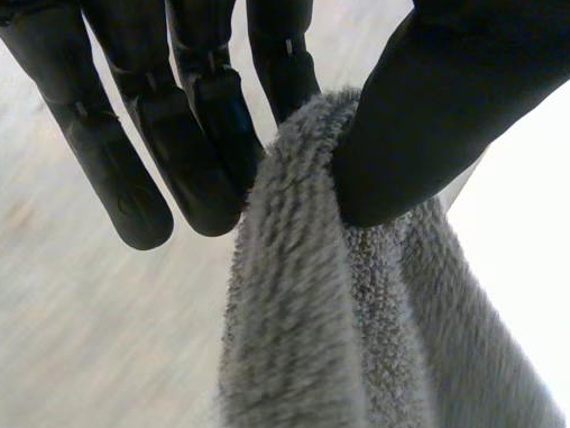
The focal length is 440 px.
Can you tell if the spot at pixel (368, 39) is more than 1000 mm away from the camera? No
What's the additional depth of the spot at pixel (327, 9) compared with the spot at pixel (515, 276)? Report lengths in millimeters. 282
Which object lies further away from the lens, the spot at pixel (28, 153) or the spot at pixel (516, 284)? spot at pixel (28, 153)
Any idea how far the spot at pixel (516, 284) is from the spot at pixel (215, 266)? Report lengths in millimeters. 318
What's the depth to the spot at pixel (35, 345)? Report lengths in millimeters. 451
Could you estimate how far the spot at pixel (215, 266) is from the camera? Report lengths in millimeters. 530
